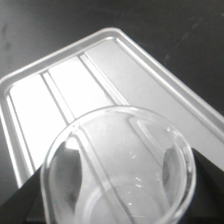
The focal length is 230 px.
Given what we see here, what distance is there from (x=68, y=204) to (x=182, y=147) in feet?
0.171

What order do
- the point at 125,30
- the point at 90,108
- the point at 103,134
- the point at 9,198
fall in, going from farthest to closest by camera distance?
1. the point at 125,30
2. the point at 90,108
3. the point at 103,134
4. the point at 9,198

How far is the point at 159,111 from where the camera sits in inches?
8.17

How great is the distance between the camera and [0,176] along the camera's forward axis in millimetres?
198

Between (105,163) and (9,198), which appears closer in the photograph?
(9,198)

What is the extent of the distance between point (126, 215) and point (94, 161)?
0.169 ft

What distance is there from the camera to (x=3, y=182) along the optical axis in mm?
195

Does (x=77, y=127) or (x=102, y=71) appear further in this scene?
(x=102, y=71)

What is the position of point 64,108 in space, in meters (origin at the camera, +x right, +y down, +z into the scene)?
(-0.046, -0.003, 0.229)

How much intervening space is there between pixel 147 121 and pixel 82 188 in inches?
3.02

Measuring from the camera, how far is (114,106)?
125mm

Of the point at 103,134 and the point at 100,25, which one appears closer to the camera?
the point at 103,134

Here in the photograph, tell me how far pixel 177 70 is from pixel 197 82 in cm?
2.5

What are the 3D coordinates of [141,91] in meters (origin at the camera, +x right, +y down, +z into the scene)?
(0.030, -0.021, 0.227)

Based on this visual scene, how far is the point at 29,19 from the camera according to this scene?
34.7cm

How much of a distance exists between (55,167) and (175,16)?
0.861 feet

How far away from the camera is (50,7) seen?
0.354m

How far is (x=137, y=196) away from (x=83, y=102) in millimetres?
103

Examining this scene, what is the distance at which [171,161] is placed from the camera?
10.7cm

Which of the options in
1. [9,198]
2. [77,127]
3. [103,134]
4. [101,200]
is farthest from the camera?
[101,200]

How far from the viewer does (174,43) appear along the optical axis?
0.259 meters

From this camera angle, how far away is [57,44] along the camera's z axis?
29.4 centimetres

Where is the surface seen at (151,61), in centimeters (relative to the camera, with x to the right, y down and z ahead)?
(4.1, -5.2, 23.5)
